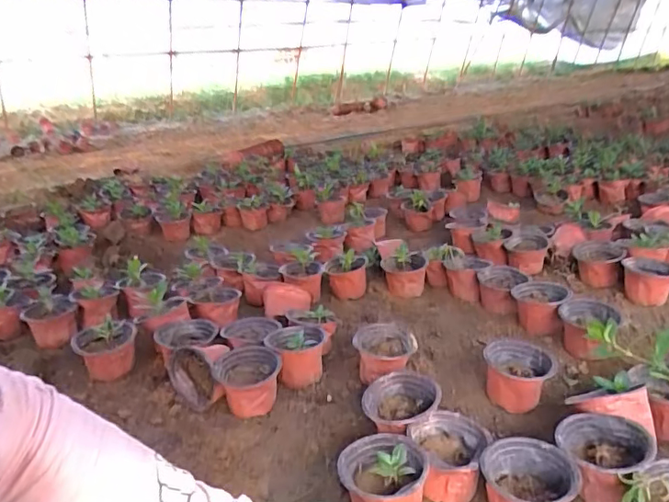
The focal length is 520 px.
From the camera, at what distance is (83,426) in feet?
1.163

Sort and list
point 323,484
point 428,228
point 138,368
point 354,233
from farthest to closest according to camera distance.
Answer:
point 428,228
point 354,233
point 138,368
point 323,484

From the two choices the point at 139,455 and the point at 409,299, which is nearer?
the point at 139,455

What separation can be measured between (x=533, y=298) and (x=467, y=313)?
127 mm

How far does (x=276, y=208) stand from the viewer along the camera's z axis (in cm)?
173.5

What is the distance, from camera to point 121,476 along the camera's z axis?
0.347 meters

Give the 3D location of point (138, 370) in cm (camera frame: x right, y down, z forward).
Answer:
(-34.7, 21.2, 92.5)

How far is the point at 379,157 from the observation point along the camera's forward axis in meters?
2.259

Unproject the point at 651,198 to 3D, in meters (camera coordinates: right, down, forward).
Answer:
(0.911, -0.151, 1.502)

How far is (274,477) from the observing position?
0.681 meters

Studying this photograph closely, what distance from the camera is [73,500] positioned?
327 millimetres

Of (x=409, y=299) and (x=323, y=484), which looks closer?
(x=323, y=484)

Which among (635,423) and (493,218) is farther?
(493,218)

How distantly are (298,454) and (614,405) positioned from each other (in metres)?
0.405

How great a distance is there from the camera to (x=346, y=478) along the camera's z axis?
1.879 ft

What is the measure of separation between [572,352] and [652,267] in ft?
1.120

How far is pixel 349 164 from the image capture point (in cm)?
222.1

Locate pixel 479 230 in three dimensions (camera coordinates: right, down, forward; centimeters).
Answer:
(35.5, -5.1, 128.3)

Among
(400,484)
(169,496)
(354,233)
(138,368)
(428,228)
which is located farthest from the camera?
(428,228)

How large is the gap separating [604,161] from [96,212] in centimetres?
172.8

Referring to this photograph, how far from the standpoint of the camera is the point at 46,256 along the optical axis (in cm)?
136.0

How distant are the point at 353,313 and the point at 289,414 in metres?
0.350

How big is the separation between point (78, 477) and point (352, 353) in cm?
63.1
